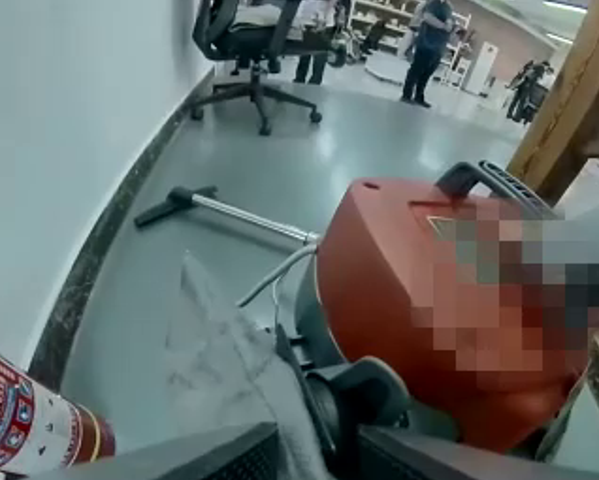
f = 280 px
the point at <368, 123> camera range	1744 millimetres
the dark fitting seen at <362, 388> camera range	100 millimetres
the point at <179, 221> camera range	775 millimetres
the point at <138, 189> camera range	851 millimetres
the point at <439, 290> camera range	121 millimetres
